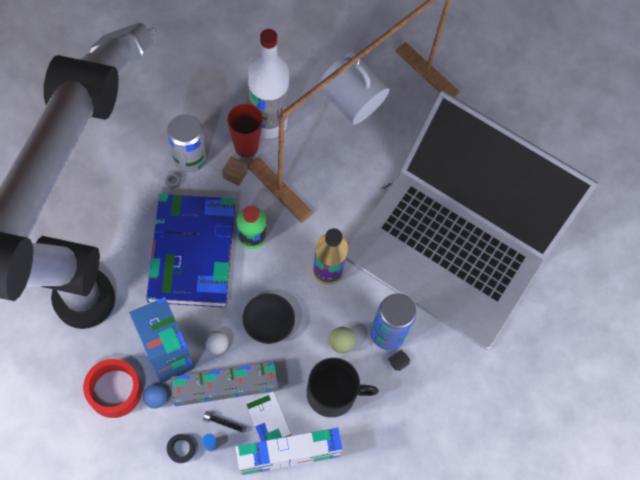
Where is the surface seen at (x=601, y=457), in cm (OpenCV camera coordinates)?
(50.6, 39.1, 161.9)

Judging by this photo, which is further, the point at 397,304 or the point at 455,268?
the point at 455,268

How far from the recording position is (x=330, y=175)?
1801 millimetres

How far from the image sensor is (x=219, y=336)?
5.323 ft

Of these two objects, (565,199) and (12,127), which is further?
(12,127)

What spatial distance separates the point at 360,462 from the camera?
159.3 cm

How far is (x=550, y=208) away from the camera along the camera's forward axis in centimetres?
168.0

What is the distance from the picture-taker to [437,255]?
5.690ft

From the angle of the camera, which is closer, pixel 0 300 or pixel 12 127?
pixel 0 300

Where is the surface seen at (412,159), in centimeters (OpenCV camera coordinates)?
(18.2, -15.8, 177.1)

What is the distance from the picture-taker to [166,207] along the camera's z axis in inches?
68.03

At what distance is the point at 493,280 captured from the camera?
1.721m

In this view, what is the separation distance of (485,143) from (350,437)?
1.947 ft

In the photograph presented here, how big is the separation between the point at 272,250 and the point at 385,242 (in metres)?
0.219

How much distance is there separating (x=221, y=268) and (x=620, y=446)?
79.7 centimetres

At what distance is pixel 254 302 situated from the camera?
1674 mm

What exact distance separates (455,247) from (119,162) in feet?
2.238
